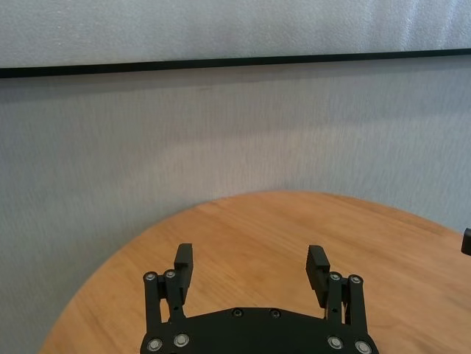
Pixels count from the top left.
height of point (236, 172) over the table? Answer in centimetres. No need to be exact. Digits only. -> 5
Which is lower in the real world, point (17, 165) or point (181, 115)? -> point (17, 165)
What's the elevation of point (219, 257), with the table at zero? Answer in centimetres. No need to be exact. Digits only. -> 0
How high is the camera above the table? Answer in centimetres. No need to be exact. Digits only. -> 28
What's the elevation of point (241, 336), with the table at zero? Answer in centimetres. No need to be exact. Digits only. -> 19
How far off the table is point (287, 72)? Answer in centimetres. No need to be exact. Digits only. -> 22
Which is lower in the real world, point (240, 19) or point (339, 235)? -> point (339, 235)
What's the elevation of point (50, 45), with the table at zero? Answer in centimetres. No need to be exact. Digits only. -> 27
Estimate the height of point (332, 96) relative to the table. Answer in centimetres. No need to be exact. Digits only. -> 17
